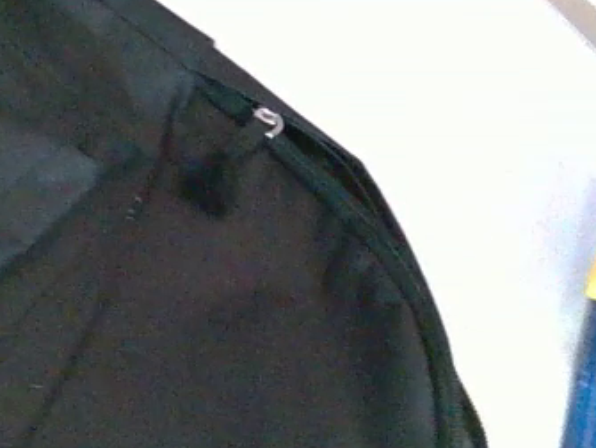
**Question:** Estimate depth: the spot at column 237, row 434.
1) 369 mm 2) 251 mm
**Answer:** 2

**Question:** Please verify whether the lens is less than 100 mm from the spot at column 127, row 280.
1) Yes 2) No
**Answer:** 2

**Question:** Work out how far the spot at column 66, row 84 is from the spot at column 118, row 260.
1) 140 mm 2) 45 mm 3) 80 mm 4) 26 mm
**Answer:** 3

**Question:** The spot at column 41, row 13: less than 200 mm from camera?
1) Yes 2) No
**Answer:** 2

**Question:** Need depth of the spot at column 166, row 152 from the camera.
1) 468 mm 2) 1131 mm 3) 728 mm 4) 301 mm
**Answer:** 4

